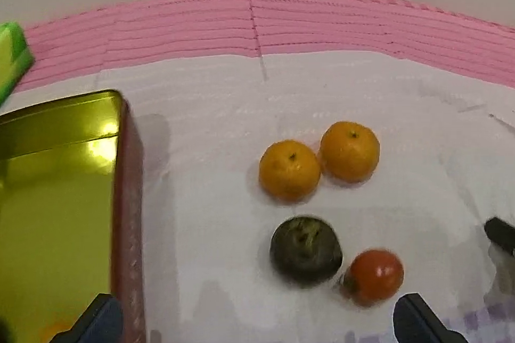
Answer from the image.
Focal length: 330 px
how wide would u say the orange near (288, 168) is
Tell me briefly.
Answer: roughly 1.5 inches
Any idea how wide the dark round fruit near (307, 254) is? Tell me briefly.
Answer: Just about 1.5 inches.
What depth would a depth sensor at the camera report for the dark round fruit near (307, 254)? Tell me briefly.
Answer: Roughly 6.7 inches.
